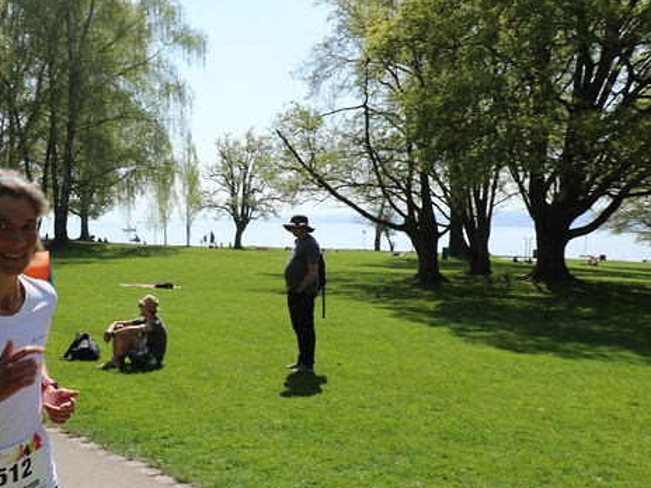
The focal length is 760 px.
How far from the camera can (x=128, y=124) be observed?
1472 inches

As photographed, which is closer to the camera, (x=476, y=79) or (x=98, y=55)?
(x=476, y=79)

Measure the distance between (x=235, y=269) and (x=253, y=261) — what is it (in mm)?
7363

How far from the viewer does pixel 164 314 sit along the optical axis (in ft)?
55.7

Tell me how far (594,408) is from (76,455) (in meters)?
6.24

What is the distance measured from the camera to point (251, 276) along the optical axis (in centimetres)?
3026

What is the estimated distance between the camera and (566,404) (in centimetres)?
972

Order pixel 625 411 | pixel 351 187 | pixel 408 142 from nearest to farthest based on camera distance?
pixel 625 411
pixel 408 142
pixel 351 187

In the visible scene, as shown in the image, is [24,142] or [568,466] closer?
[568,466]

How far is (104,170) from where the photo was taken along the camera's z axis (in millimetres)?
38012

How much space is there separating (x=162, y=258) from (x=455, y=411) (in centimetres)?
3192

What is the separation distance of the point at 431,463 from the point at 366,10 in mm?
25127

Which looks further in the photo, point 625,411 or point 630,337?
point 630,337

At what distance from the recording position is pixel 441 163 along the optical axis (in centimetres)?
2439

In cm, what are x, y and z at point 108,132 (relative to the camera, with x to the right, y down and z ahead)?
(-1091, -559, 3729)

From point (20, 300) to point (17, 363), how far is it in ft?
1.31

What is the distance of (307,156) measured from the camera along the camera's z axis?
30.9m

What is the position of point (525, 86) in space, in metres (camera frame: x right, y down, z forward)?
(5.31, -4.27, 23.29)

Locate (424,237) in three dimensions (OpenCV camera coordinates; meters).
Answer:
(3.54, -0.13, 30.40)

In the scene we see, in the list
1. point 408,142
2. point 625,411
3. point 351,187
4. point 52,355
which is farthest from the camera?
point 351,187

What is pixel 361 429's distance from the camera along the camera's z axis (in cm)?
777

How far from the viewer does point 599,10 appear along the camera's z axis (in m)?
21.6

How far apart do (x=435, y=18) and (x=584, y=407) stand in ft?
53.1
